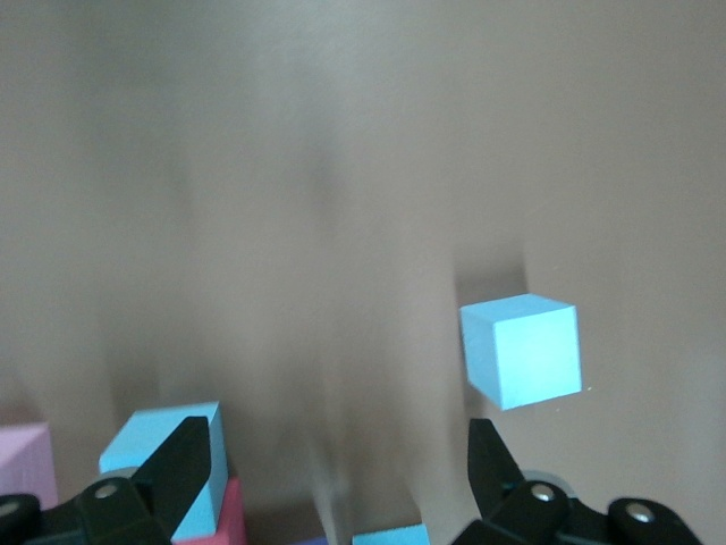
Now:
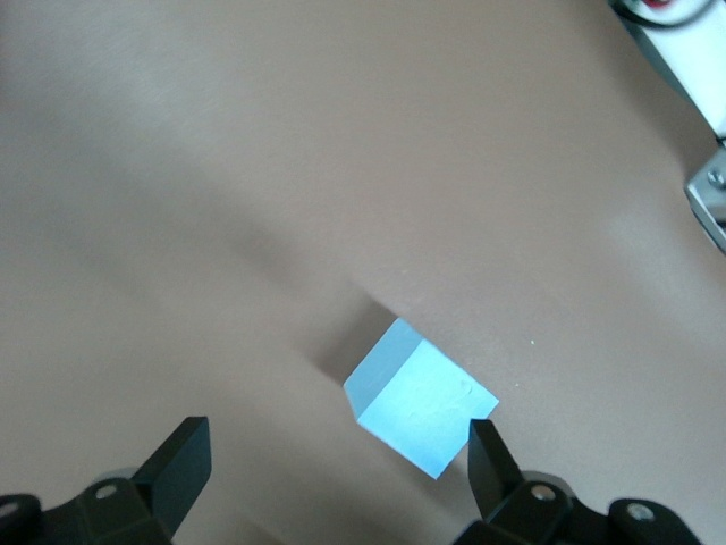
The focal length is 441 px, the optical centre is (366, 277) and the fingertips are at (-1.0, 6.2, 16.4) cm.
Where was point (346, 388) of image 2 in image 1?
[463, 316]
